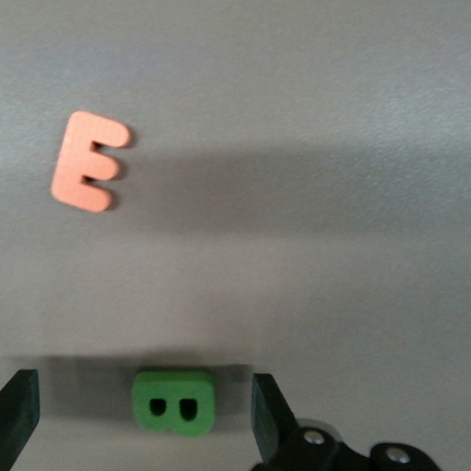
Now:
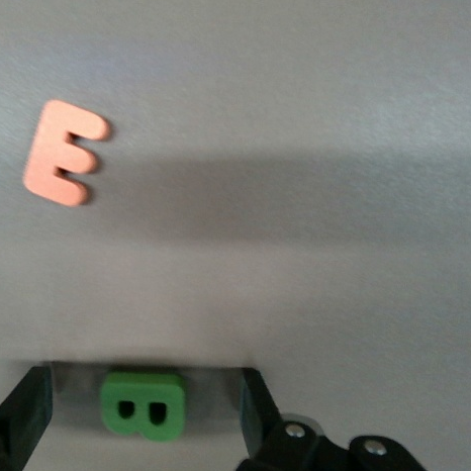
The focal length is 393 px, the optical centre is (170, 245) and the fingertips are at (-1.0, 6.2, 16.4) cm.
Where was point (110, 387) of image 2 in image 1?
[141, 385]
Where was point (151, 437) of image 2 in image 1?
[182, 432]
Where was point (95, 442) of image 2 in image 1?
[126, 440]
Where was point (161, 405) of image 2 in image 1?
[191, 401]
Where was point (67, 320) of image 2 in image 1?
[96, 322]
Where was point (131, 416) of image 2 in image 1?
[163, 413]
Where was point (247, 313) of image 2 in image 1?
[269, 308]
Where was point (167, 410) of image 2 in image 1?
[197, 406]
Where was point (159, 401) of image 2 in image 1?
[190, 398]
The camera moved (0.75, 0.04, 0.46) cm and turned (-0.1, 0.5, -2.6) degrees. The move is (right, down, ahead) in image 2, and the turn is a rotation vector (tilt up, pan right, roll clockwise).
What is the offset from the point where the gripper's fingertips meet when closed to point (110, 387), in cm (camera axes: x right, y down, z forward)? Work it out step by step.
In image 1: (141, 385)
Lens distortion: small
Corrected for the turn = (141, 385) rotated by (0.1, -0.5, 2.6) degrees = (131, 383)
Disparity in x = 131 − 110 = 21 px
Pixels from centre = 131 − 170 = -39 px
Depth = (focal length × move right − pixels from centre × move ahead) ÷ disparity = (393 × 0.75 − (-39) × 0.46) ÷ 21 = (294.75 − (-17.94)) ÷ 21 = 312.69 ÷ 21 = 14.9 cm
Right of the camera = (x − centre x) × depth ÷ focal length = (110 − 170) × 14.9 ÷ 393 = -2.3 cm
Down from the camera = (y − centre y) × depth ÷ focal length = (387 − 245) × 14.9 ÷ 393 = 5.4 cm
Offset = (right, down, depth) − fingertips = (-2.3, 5.4, 14.9) − (-1.0, 6.2, 16.4) = (-1.3, -0.8, -1.5) cm
If I closed now, would that point be between the fingertips? yes
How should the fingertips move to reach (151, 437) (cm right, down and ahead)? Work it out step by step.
In image 1: (182, 432)
Lens distortion: small
Corrected for the turn = (182, 432) rotated by (0.1, -0.5, 2.6) degrees = (170, 431)
Disparity in x = 170 − 151 = 19 px
Pixels from centre = 170 − 170 = 0 px
Depth = (focal length × move right − pixels from centre × move ahead) ÷ disparity = (393 × 0.75 − 0 × 0.46) ÷ 19 = (294.75 − 0) ÷ 19 = 294.75 ÷ 19 = 15.5 cm
Right of the camera = (x − centre x) × depth ÷ focal length = (151 − 170) × 15.5 ÷ 393 = -0.7 cm
Down from the camera = (y − centre y) × depth ÷ focal length = (437 − 245) × 15.5 ÷ 393 = 7.6 cm
Offset = (right, down, depth) − fingertips = (-0.7, 7.6, 15.5) − (-1.0, 6.2, 16.4) = (0.3, 1.4, -0.9) cm
If I closed now, would that point be between the fingertips? maybe
